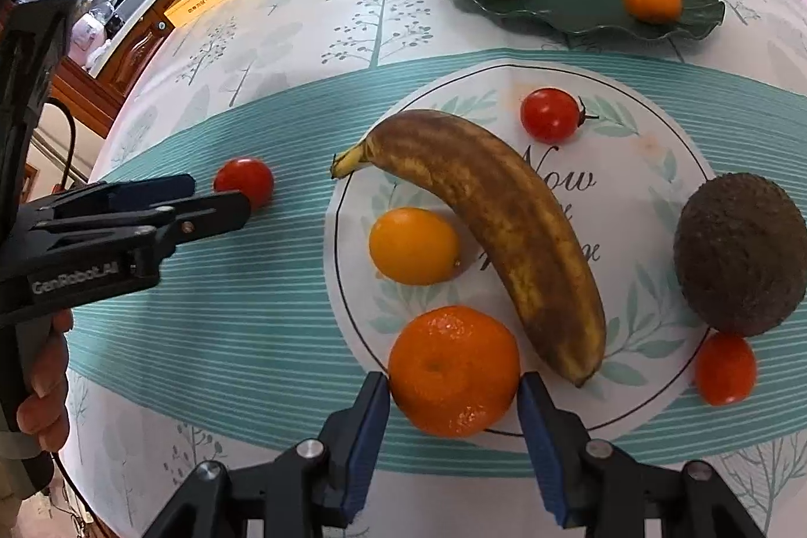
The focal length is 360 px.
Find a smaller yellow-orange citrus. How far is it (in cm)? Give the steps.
Pixel: (413, 246)
Endpoints: (369, 236), (462, 258)
Size in the image = √((462 − 369)² + (258 − 236)²) = 96 px
Real size ≈ 3.8 cm
Depth = focal length × real size ÷ size in the image = 360 × 3.8 ÷ 96 = 14.2 cm
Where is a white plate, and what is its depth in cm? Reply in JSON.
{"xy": [644, 179], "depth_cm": 14.9}
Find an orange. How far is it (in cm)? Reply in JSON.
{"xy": [454, 370], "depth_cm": 10.8}
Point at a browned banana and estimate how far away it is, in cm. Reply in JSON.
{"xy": [504, 231], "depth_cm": 12.1}
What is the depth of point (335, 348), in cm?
15.3
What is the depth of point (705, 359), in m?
0.11
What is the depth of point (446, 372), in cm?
10.9
